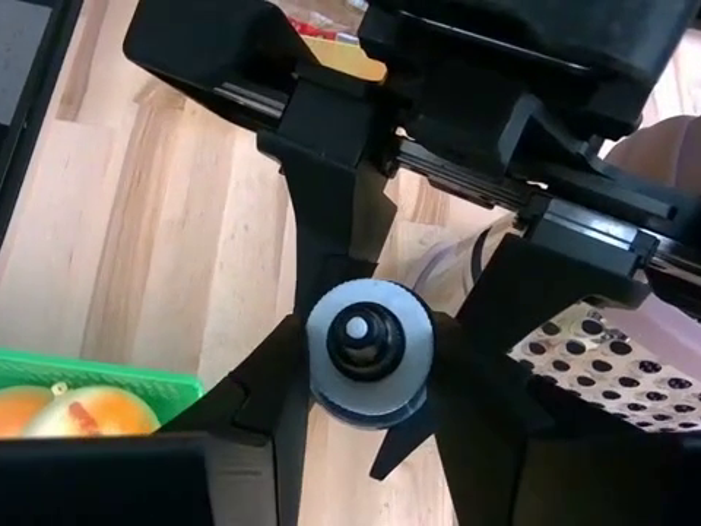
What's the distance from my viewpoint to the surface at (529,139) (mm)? It's about 106 mm away.
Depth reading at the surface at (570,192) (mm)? It's about 108 mm away.
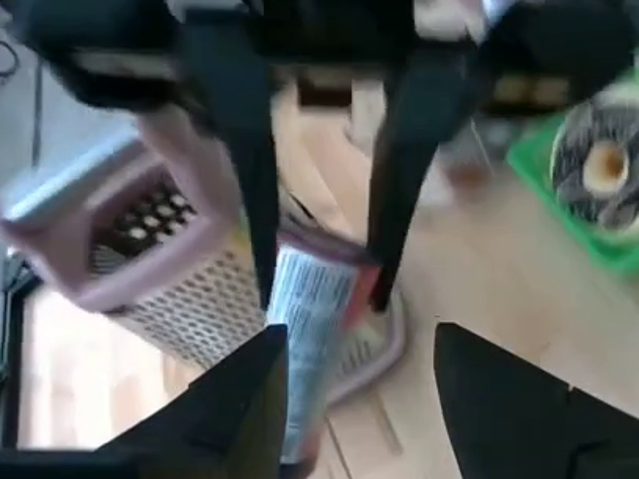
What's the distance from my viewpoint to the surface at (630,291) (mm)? It's about 319 mm away.
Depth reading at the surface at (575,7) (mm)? It's about 152 mm away.
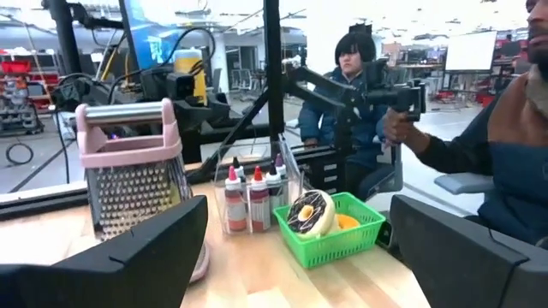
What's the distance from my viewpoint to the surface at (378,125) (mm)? It's about 1379 mm away.
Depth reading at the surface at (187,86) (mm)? It's about 579 mm away.
